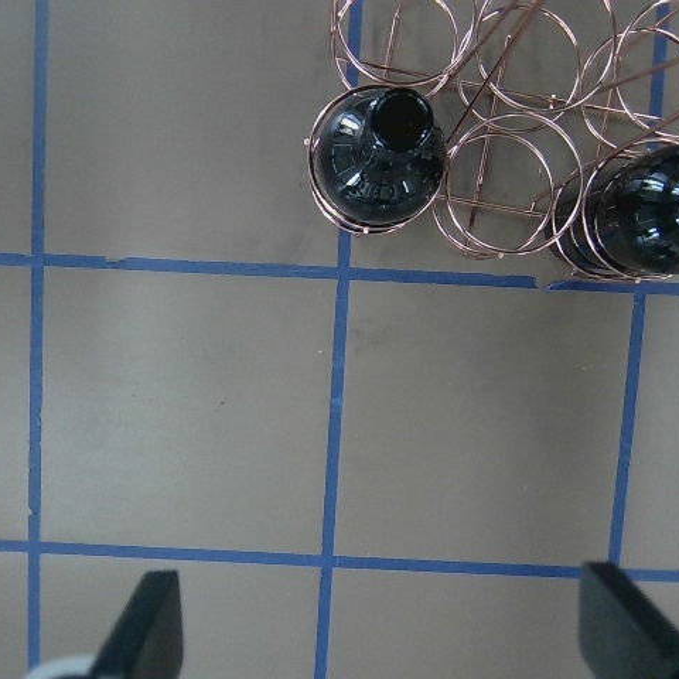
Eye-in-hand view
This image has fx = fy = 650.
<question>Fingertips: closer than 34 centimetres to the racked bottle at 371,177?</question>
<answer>Yes.</answer>
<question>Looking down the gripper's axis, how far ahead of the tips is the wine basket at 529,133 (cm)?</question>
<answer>36.5 centimetres.</answer>
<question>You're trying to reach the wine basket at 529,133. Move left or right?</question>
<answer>Right.</answer>
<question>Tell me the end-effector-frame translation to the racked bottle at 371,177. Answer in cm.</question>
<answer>1.0 centimetres to the right, 12.5 centimetres up and 18.9 centimetres forward.</answer>
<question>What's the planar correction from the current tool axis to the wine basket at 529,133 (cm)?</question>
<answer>14.4 centimetres to the right and 18.5 centimetres up.</answer>
